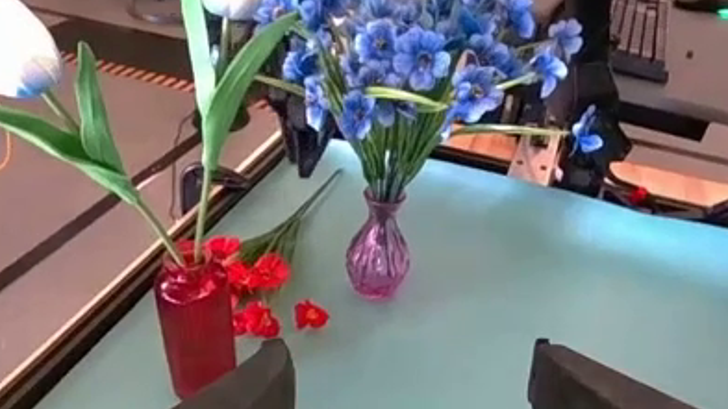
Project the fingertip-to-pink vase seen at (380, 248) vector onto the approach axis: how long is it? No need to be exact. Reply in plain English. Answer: I'd say 42 cm.
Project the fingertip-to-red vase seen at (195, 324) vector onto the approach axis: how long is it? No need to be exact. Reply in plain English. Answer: I'd say 28 cm.
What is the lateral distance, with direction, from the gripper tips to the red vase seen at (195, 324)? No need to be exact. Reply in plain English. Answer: Maybe 13 cm left.
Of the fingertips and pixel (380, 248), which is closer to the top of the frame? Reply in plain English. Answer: Pixel (380, 248) is closer to the top edge than the fingertips.
